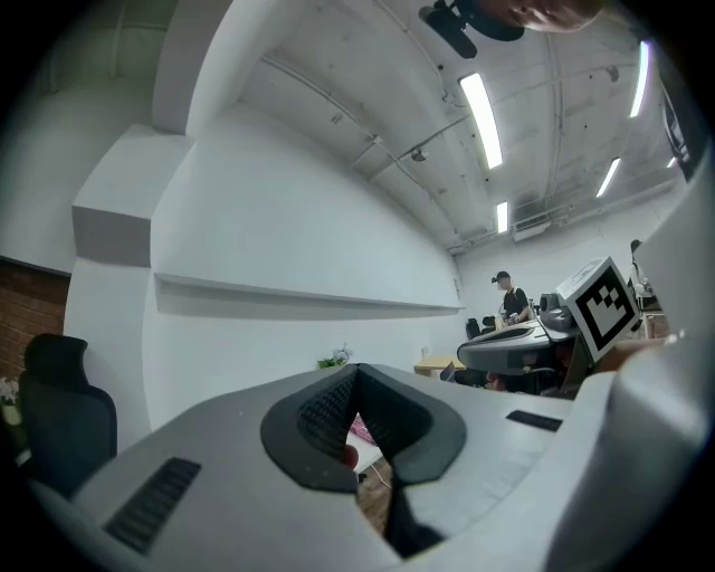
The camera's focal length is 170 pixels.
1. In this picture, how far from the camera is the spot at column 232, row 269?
67.4 cm
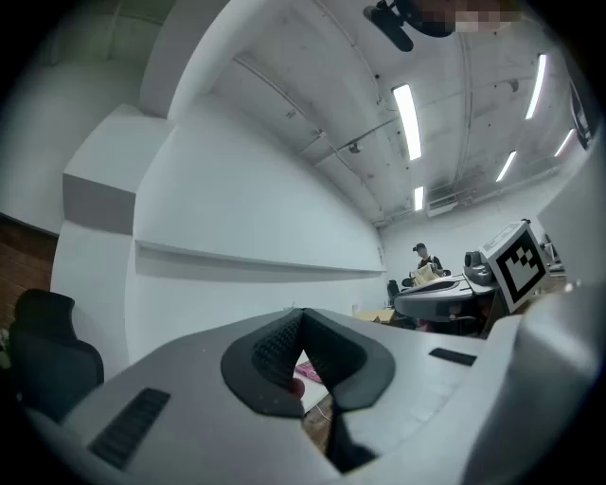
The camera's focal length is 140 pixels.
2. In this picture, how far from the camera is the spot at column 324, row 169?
214.8 cm
